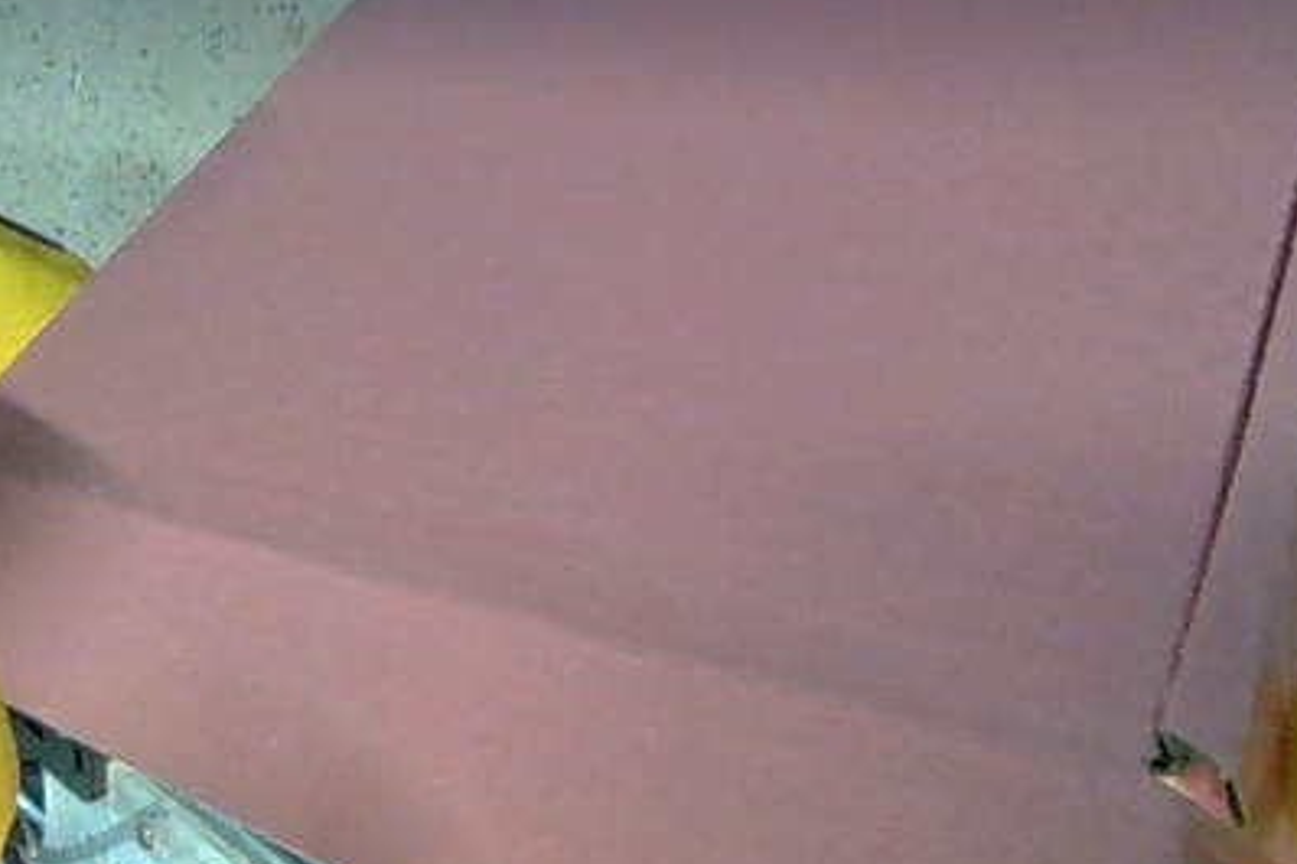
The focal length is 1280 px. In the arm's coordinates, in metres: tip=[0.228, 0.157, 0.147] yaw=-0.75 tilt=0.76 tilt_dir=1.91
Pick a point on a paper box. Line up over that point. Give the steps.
Paper box: at (669, 474)
Going straight down, the gripper lands at: (693, 686)
Offset right in the image ~ -0.014 m
Offset up in the image ~ 0.010 m
Image right, in the arm's axes = (cos(yaw), sin(yaw)) = (cos(-0.75), sin(-0.75)) = (0.732, -0.682)
Image up, in the arm's axes = (-sin(yaw), cos(yaw)) = (0.682, 0.732)
Move = offset right * image right + offset up * image up = -0.014 * (0.732, -0.682) + 0.010 * (0.682, 0.732) = (-0.003, 0.017) m
New position = tip + move = (0.228, 0.157) + (-0.003, 0.017) = (0.225, 0.174) m
Length of the move = sqrt((-0.003)**2 + 0.017**2) = 0.017 m
Lined up to begin with (within 0.02 m)? 0.017 < 0.02, so yes
